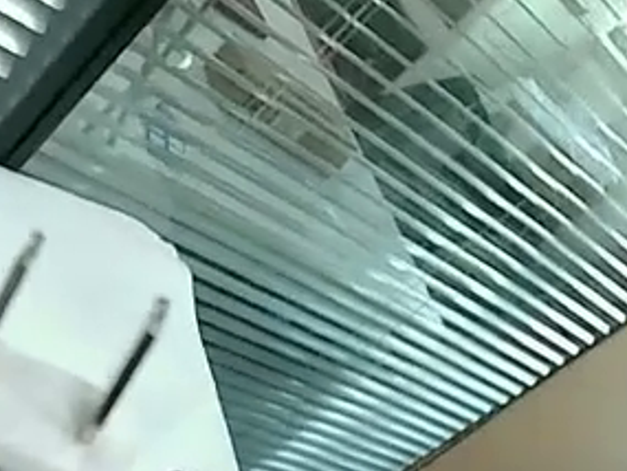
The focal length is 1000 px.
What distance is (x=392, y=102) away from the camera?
2.993 ft

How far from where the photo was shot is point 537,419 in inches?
53.33

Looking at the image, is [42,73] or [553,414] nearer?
[42,73]

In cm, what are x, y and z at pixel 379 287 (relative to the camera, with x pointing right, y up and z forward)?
(7.1, -5.6, 109.2)

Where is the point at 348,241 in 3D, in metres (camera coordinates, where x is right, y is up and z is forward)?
(0.035, -0.006, 1.024)

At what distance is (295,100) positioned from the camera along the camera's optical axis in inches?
34.62

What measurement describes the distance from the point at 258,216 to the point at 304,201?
0.154ft

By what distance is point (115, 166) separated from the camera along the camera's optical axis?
2.838 ft

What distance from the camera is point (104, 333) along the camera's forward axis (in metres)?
0.723

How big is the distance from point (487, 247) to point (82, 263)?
49.1cm

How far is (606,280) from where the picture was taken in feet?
3.897

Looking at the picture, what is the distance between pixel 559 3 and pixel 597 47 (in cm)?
6.9

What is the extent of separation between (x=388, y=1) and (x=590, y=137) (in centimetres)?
28.4

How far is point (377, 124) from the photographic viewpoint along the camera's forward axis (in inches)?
36.46

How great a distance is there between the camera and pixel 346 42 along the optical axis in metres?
0.854

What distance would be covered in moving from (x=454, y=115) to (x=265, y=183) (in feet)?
0.598

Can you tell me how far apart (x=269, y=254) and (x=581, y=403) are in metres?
0.563

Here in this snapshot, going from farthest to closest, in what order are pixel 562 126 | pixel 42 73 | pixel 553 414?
pixel 553 414 → pixel 562 126 → pixel 42 73

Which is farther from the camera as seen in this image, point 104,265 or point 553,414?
point 553,414

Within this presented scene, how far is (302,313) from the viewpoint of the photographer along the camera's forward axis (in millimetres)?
1082

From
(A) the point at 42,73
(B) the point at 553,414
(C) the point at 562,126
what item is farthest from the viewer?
(B) the point at 553,414

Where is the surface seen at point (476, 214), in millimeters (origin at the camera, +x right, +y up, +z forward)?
(165, 20, 1051)
